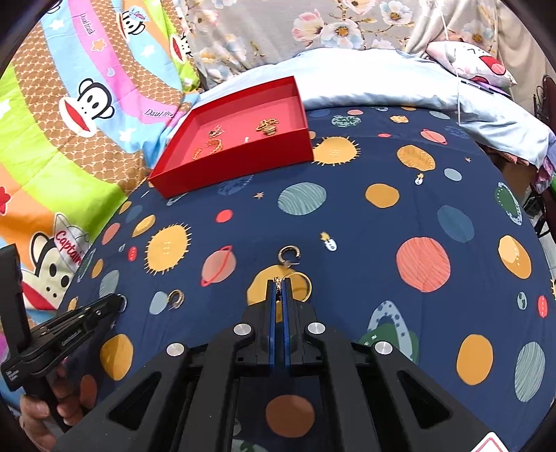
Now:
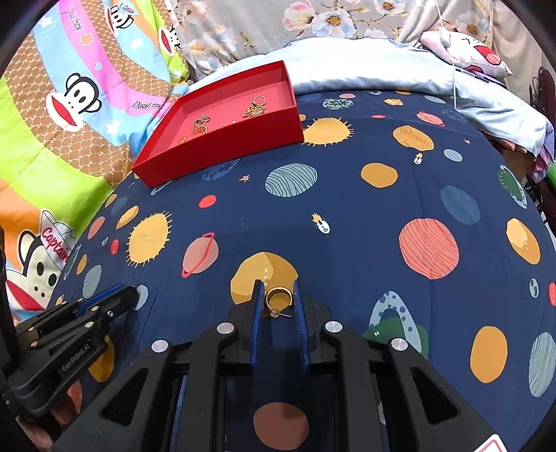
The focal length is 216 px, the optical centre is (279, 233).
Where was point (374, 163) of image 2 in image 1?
[378, 184]
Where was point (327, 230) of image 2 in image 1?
[333, 248]
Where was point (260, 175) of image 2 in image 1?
[273, 192]
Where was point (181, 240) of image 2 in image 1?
[200, 252]
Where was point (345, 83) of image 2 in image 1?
[353, 99]
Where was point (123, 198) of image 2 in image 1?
[138, 206]
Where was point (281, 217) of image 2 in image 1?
[293, 234]
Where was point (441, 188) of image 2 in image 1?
[439, 208]
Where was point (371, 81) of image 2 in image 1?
[378, 97]
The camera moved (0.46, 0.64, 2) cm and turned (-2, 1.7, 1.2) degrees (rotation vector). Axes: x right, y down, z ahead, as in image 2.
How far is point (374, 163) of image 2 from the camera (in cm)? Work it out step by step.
Match in image 1: (378, 184)
Lens distortion: too large to triangulate
Depth by eye ≈ 18.3 cm
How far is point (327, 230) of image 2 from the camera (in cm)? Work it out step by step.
Match in image 1: (333, 248)
Lens distortion: small
Without the rotation = (333, 248) rotated by (2, -1.7, -1.2) degrees = (326, 239)
Disparity in y = 239 − 230 = 9 px, too small to triangulate
Depth by eye ≈ 15.0 cm
